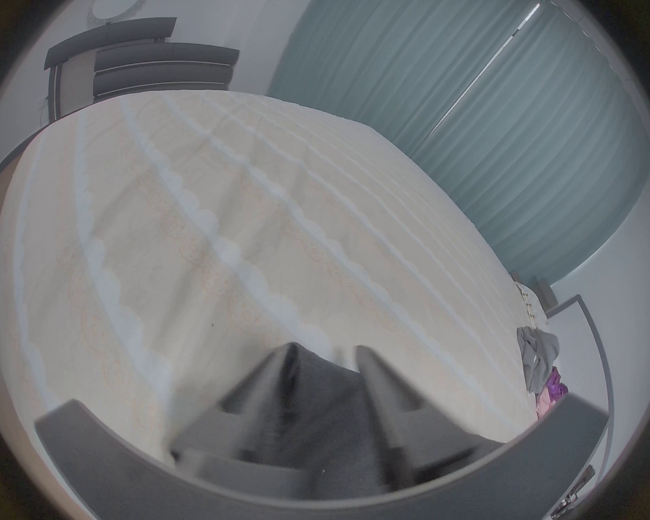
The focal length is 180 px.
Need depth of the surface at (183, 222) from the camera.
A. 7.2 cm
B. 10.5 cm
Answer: B.
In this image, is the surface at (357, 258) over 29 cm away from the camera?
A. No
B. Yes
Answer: A.
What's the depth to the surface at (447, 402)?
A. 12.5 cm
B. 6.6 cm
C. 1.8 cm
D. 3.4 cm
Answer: A.
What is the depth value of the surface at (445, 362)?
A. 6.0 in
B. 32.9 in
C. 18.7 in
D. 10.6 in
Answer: A.
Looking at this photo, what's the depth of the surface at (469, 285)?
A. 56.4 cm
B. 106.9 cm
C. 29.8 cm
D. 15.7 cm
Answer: C.
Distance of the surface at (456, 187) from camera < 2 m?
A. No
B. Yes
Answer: B.
